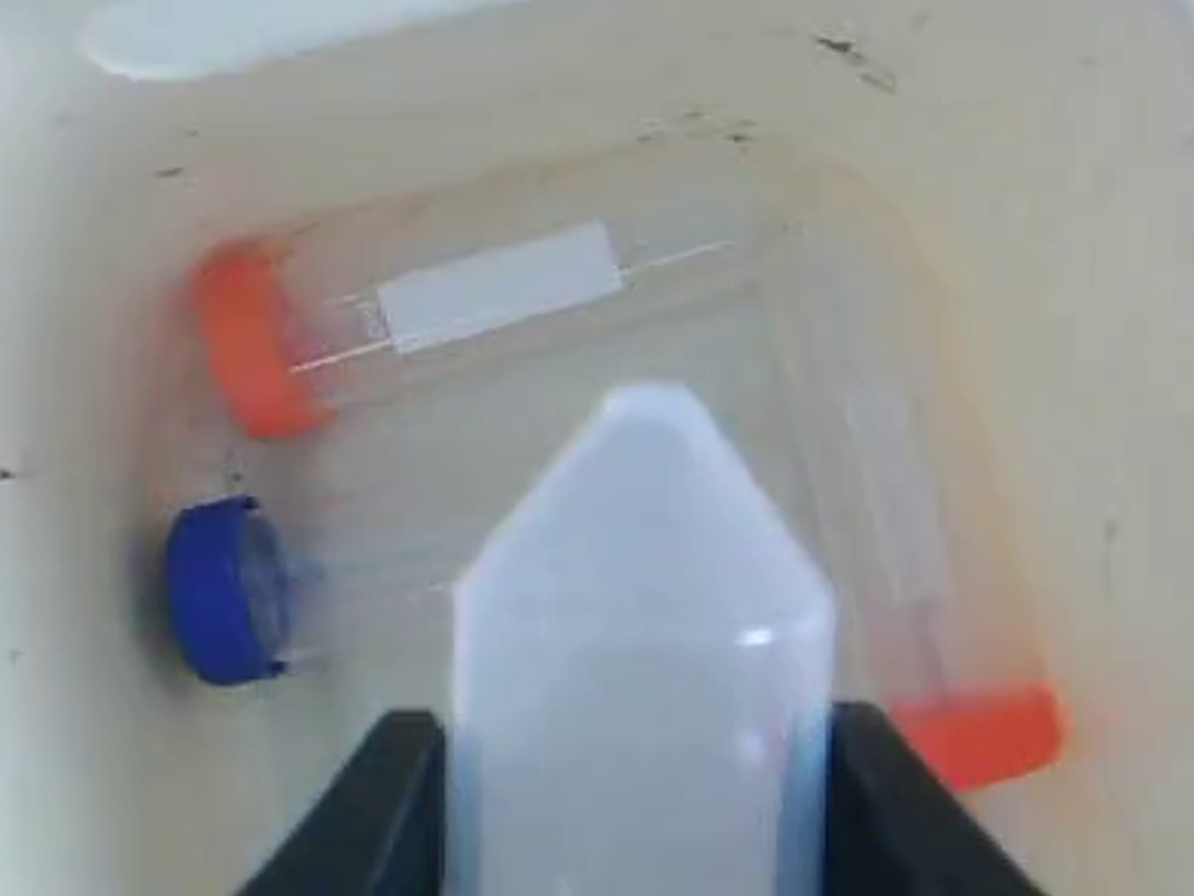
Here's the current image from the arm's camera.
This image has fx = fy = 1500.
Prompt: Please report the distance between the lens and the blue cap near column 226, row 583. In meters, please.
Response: 0.266 meters

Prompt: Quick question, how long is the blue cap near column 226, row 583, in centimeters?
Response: 3.3 centimeters

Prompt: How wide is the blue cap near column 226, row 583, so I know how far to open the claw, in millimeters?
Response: 22 millimeters

